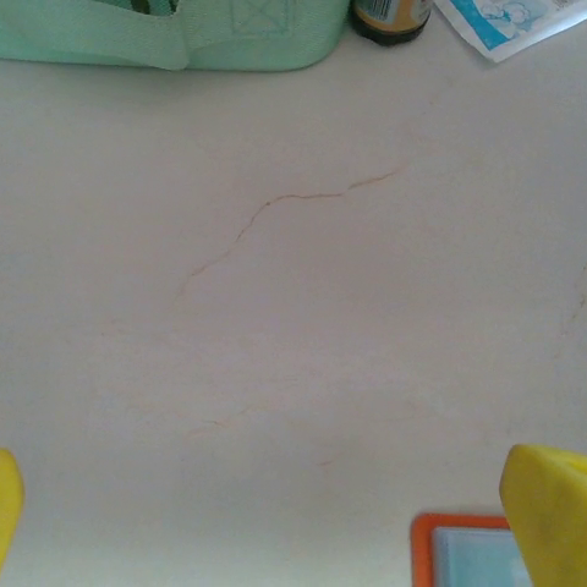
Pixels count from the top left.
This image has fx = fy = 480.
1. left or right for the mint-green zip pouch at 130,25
left
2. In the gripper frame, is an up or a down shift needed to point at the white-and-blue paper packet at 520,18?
up
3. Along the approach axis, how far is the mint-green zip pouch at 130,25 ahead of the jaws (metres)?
0.187 m
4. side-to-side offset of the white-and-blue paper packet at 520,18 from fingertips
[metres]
right by 0.147 m
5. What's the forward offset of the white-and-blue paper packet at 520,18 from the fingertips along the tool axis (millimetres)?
239 mm
